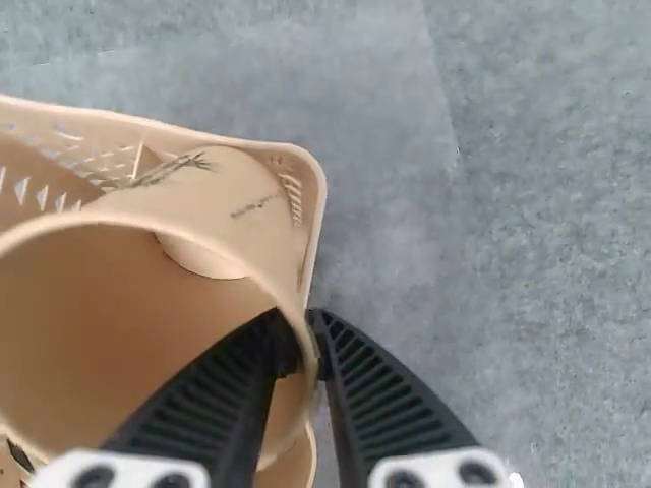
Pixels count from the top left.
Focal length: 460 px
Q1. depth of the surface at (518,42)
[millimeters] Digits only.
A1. 344

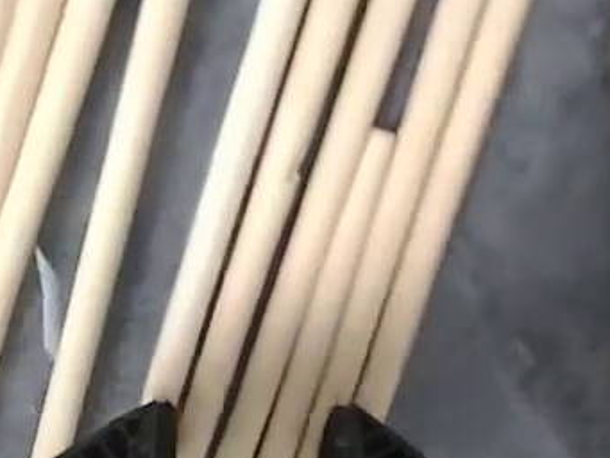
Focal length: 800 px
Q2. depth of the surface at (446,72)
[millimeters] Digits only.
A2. 115

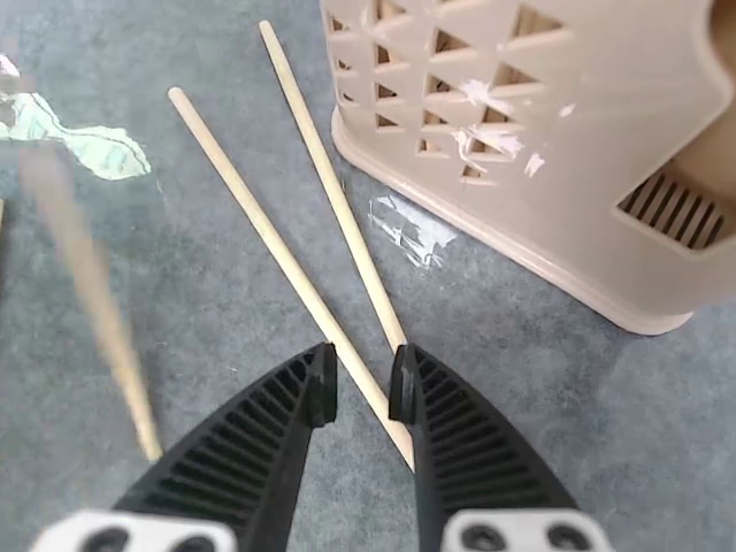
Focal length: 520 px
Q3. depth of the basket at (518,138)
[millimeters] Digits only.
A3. 125

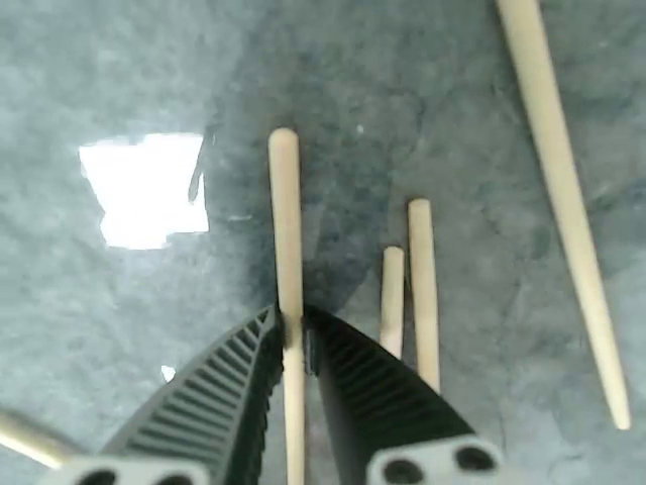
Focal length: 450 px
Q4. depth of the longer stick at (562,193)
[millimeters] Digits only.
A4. 95

